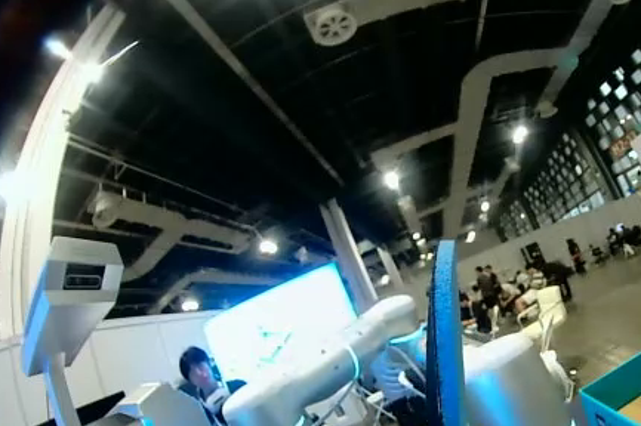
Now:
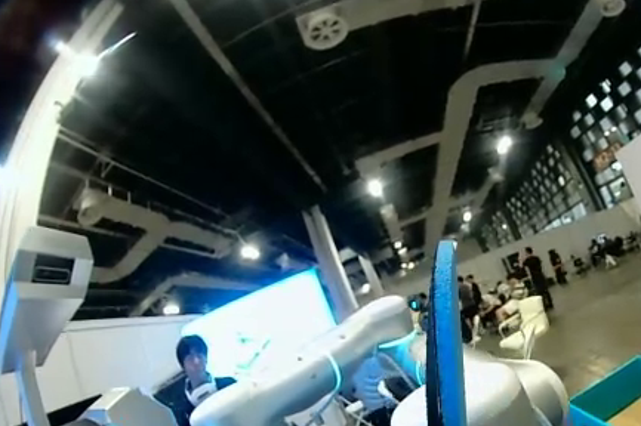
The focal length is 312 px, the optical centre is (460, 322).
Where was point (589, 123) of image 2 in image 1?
[604, 111]
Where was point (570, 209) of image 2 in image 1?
[588, 198]
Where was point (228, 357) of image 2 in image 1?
[251, 350]
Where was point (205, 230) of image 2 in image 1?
[221, 226]
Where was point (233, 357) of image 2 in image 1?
[255, 350]
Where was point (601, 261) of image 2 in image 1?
[620, 250]
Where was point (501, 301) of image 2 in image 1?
[520, 290]
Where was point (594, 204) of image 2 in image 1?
[611, 193]
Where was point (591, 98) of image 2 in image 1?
[605, 86]
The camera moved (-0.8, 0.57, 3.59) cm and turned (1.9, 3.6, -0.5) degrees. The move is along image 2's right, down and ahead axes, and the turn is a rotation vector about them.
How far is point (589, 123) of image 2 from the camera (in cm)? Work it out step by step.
Match in image 1: (604, 111)
Lens distortion: too large to triangulate
Estimated depth ≈ 566.4 cm
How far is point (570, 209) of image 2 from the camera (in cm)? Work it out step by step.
Match in image 1: (588, 198)
Lens distortion: too large to triangulate
Estimated depth ≈ 681.9 cm
